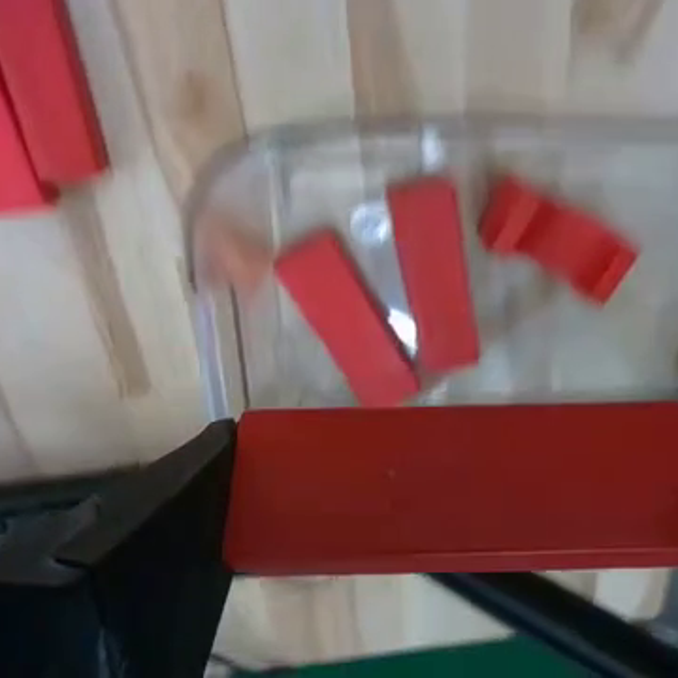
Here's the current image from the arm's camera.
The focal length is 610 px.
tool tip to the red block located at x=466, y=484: 1.5 centimetres.
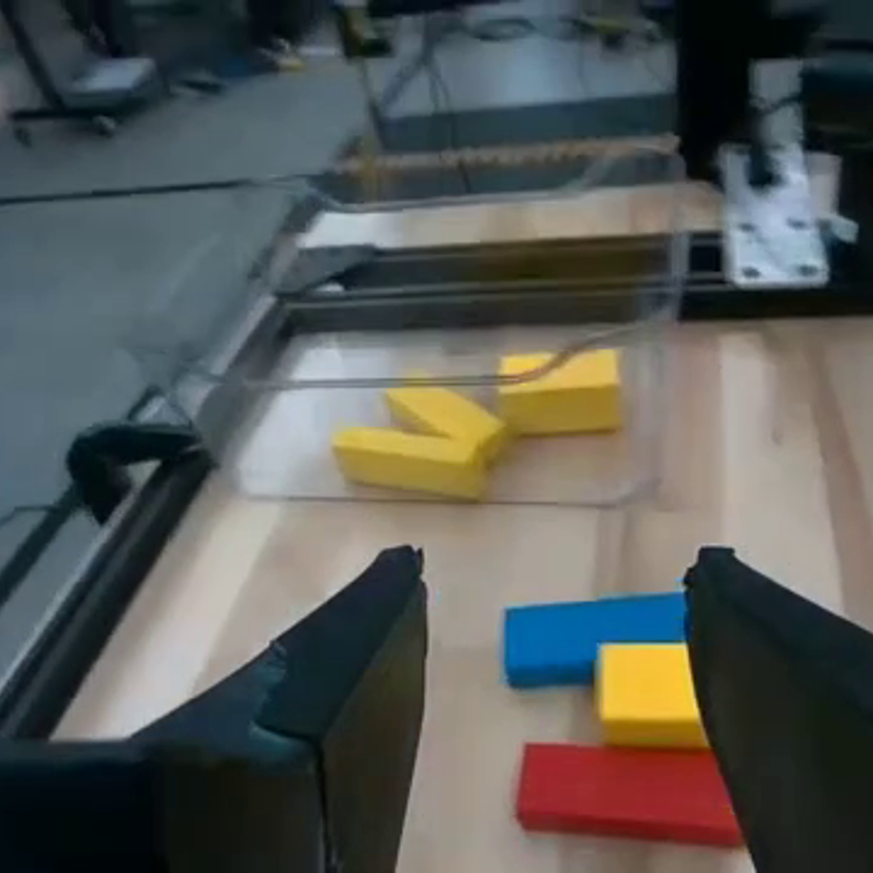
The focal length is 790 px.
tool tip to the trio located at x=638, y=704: 17.2 centimetres.
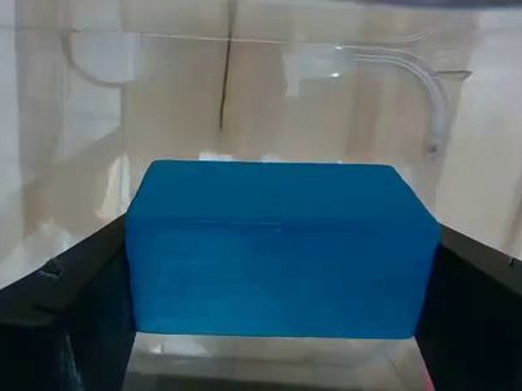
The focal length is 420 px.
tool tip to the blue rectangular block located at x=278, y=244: 2.8 centimetres.
